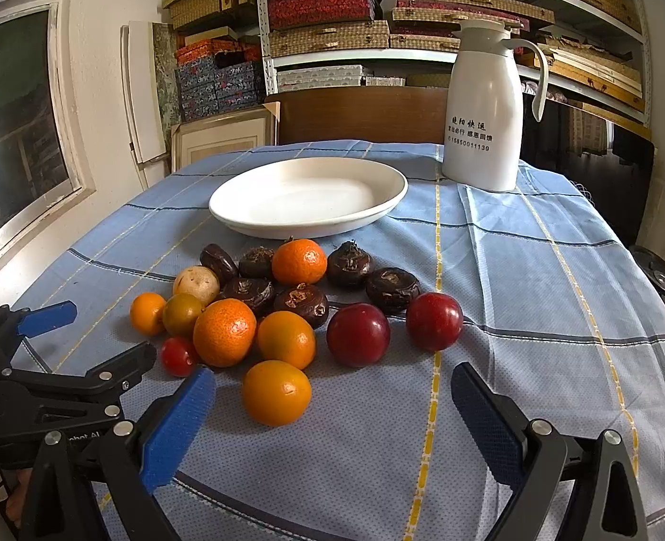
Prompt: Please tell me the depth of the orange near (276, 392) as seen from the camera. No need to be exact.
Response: 14 centimeters

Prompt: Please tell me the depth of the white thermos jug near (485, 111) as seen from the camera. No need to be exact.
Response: 36 centimeters

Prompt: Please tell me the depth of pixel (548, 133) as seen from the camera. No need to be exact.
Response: 126 centimeters

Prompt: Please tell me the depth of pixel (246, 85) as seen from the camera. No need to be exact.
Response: 123 centimeters

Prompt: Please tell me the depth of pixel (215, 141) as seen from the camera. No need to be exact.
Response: 127 centimeters

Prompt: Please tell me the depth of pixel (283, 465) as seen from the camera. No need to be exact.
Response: 13 centimeters

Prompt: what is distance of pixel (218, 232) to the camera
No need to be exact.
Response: 35 centimeters

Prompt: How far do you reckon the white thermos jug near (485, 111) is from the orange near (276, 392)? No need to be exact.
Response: 46 centimeters

